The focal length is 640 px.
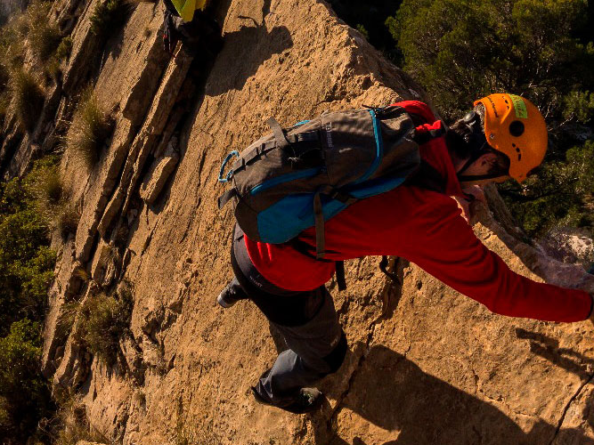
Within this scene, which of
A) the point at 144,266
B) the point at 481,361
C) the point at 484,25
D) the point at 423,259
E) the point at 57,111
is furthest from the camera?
the point at 484,25

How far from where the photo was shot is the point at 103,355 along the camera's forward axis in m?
5.87

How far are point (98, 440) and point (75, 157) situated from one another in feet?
12.4

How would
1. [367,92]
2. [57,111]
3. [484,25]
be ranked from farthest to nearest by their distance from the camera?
[484,25]
[57,111]
[367,92]

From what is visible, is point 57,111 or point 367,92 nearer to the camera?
point 367,92

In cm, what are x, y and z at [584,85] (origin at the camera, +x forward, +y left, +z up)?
(1401, -635, 301)

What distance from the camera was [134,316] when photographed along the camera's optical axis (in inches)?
229

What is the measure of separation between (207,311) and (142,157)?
89.9 inches

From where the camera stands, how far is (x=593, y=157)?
39.8ft

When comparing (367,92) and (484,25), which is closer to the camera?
(367,92)

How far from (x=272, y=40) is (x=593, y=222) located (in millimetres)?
12038

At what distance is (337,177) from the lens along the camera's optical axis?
7.88 ft

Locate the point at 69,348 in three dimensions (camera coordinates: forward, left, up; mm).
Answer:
(6300, 2203, -1223)

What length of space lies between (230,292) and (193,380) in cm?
127

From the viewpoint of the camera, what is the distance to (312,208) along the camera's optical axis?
251 cm

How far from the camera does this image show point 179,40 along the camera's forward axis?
644cm

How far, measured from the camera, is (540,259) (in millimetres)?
3034

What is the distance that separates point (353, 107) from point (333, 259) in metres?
1.73

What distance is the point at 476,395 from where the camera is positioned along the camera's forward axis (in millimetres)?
3057

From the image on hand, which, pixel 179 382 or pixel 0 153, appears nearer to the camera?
pixel 179 382

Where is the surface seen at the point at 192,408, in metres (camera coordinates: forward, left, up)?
(4.65, 0.74, -1.34)

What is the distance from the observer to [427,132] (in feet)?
8.61

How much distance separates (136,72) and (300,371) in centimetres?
476
